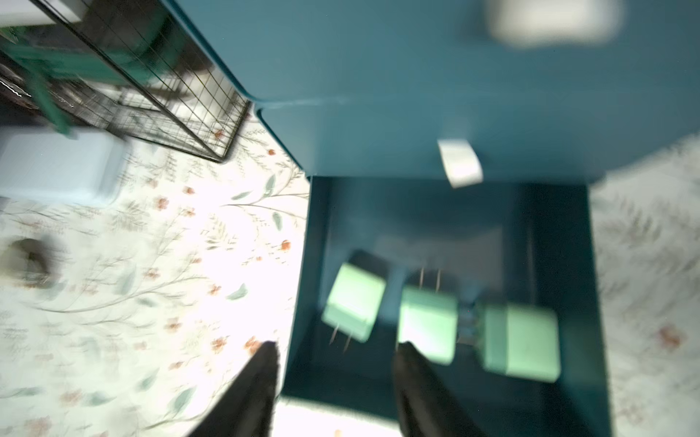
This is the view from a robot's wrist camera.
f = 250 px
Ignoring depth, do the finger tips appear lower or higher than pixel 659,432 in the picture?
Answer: The finger tips are higher in the picture.
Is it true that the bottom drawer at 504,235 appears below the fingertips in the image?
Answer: No.
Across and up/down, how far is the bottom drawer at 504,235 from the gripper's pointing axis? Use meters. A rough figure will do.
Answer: It's 0.14 meters right and 0.02 meters down.
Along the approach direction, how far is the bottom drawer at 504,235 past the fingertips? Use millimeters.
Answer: 121 millimeters ahead.
